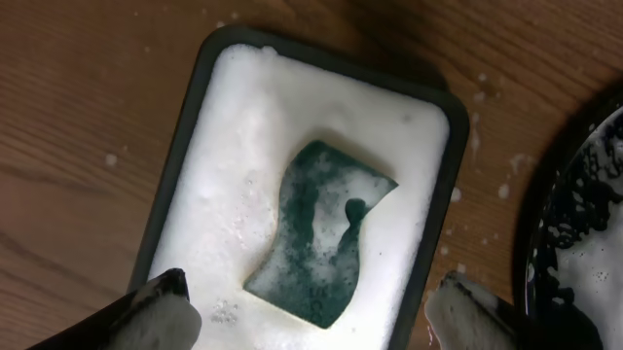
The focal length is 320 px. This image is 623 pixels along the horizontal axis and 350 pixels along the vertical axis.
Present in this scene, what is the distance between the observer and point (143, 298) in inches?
2.85

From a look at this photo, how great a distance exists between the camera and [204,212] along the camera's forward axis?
0.217m

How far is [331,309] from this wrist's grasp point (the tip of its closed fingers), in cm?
13.5

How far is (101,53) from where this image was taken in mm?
233

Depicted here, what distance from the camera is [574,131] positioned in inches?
10.31

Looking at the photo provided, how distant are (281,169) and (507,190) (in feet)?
0.610

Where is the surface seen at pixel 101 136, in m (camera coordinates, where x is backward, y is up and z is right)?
(-0.234, 0.030, -0.160)

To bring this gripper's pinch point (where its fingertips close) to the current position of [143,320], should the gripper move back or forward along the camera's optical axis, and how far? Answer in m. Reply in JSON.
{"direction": "back", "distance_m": 0.023}

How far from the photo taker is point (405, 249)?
0.228 metres

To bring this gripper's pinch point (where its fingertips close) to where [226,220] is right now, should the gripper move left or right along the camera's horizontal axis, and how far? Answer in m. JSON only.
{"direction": "left", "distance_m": 0.060}

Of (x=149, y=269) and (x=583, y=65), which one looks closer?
(x=149, y=269)

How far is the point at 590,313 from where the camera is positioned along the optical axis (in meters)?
0.257

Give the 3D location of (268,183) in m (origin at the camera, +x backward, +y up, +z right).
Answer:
(-0.219, -0.005, -0.033)

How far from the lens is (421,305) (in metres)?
0.254

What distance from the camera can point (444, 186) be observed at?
0.751 ft

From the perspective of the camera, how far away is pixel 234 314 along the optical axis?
0.731 ft

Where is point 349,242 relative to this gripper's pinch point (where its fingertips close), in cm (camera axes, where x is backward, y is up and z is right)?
(-12.1, -1.2, 2.5)

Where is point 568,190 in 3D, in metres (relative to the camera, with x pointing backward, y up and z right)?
(-0.253, -0.011, 0.205)

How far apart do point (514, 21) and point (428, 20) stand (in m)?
0.073

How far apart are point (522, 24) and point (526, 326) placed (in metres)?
0.279

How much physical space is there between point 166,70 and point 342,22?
13.9 centimetres

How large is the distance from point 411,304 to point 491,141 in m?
0.145

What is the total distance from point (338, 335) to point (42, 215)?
0.235m
